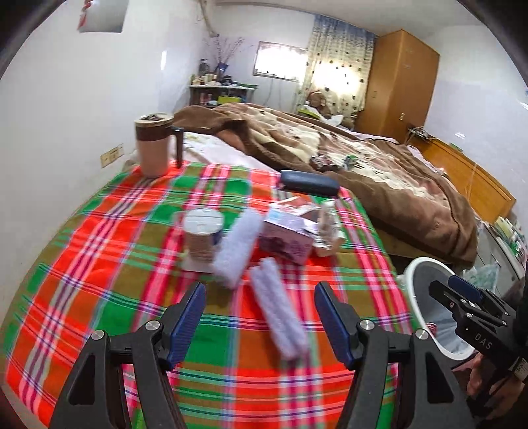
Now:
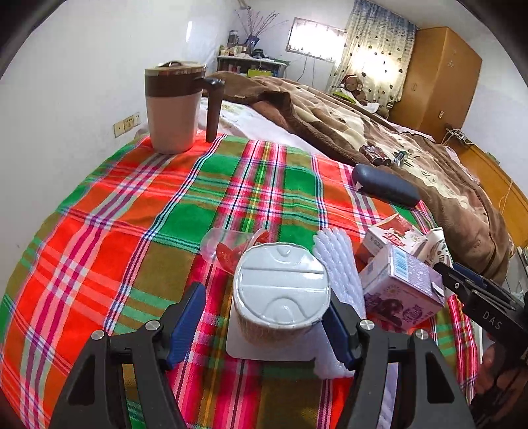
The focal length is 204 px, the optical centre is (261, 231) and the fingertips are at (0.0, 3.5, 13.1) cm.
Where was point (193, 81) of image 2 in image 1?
[166, 128]
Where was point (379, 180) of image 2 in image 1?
[304, 180]
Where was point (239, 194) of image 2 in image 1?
[195, 198]
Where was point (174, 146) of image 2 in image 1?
[156, 172]
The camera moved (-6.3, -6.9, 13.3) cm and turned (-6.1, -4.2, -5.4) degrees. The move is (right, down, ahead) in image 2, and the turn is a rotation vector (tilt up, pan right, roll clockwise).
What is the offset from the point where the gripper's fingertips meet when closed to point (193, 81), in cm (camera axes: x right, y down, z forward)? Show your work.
Match in image 1: (166, 128)
Lens distortion: too large to triangulate
Estimated depth ≈ 19.0 cm
Right of the camera ≈ -8.5 cm
Down from the camera ≈ -18.7 cm
Offset = (right, down, depth) − fingertips = (-8.5, -18.7, 19.0) − (0.0, 3.5, 13.1) = (-8.5, -22.2, 5.9) cm
Would the fingertips close on that exact spot? no
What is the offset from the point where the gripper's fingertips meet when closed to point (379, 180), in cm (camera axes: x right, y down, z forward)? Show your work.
Match in image 1: (304, 180)
Lens distortion: too large to triangulate
Estimated depth ≈ 27.4 cm
Right of the camera ≈ 18.6 cm
Down from the camera ≈ -8.1 cm
Offset = (right, down, depth) − fingertips = (18.6, -8.1, 27.4) − (0.0, 3.5, 13.1) = (18.6, -11.6, 14.3) cm
Would the fingertips close on that exact spot? no
